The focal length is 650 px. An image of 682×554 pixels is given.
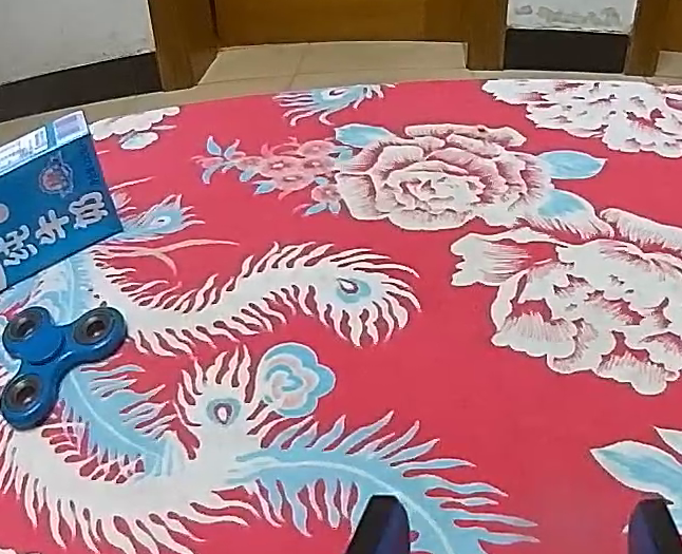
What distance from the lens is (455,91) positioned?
0.434 metres

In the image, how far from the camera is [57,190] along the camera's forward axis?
32.3 cm

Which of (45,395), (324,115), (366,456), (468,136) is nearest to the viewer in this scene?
(366,456)

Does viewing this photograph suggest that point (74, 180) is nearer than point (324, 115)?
Yes

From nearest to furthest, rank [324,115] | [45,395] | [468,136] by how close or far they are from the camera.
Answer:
1. [45,395]
2. [468,136]
3. [324,115]

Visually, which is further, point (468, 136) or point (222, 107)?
point (222, 107)

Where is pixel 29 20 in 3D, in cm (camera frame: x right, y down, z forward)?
(-99.3, -77.2, 170.7)

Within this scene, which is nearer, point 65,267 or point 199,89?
point 65,267

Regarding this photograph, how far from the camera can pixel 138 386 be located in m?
0.267

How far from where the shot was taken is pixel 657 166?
1.138ft

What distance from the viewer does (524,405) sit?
23.3cm

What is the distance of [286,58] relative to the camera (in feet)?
6.209

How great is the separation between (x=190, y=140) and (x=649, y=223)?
0.292m

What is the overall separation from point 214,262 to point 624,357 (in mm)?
199

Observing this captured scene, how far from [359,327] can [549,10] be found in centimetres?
161.0

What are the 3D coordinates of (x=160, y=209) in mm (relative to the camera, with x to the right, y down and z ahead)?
(-106, -40, 366)

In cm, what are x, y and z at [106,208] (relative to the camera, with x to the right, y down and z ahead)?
(-13.2, -3.9, 34.4)

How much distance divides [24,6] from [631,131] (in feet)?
6.206

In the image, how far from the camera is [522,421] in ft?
0.748

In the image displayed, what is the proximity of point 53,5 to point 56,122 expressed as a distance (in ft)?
5.547

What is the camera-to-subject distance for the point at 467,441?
22.5cm

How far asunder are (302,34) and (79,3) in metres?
0.711

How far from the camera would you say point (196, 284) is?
0.312 meters
